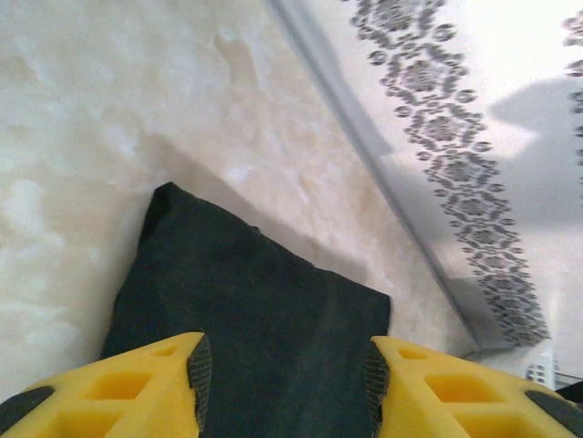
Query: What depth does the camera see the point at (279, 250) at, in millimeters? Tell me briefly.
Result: Approximately 245mm.
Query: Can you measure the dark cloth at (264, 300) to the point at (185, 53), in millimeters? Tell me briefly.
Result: About 163mm apart.
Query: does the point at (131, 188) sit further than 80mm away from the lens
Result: yep
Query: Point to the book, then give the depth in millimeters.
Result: I can't spot any book.
